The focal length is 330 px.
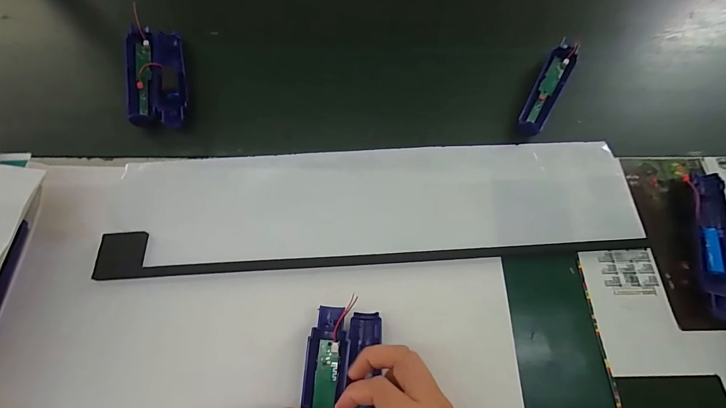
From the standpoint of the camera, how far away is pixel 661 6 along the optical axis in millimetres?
747

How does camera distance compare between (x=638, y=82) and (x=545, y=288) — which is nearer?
(x=545, y=288)

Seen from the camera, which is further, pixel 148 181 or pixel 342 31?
pixel 342 31

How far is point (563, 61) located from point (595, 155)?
0.155 metres

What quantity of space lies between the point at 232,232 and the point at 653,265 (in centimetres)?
47.3

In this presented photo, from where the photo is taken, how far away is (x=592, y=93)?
0.892m

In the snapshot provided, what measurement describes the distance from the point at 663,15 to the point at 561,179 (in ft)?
2.239

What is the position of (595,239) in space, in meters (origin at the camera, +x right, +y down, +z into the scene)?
(0.261, 0.040, 0.375)

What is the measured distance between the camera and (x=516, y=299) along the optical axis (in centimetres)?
34.7

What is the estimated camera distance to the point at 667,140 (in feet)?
2.705

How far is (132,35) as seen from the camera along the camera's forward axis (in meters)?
0.473

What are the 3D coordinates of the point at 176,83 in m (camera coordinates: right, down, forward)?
(-0.252, -0.162, 0.450)

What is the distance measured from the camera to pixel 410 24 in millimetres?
546

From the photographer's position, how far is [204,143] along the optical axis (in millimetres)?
451

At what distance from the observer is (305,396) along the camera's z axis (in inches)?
11.73

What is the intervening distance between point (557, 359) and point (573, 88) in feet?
2.822

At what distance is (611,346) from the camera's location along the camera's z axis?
0.330 meters

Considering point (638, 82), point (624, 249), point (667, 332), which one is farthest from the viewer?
point (638, 82)

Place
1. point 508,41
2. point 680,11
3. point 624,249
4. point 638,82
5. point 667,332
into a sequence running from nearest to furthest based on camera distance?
point 667,332, point 624,249, point 508,41, point 680,11, point 638,82

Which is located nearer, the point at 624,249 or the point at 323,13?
the point at 624,249

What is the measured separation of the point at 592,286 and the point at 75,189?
0.591 metres

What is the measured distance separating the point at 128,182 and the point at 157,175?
3.5cm

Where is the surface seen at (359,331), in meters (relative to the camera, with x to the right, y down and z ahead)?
(-0.004, 0.125, 0.326)
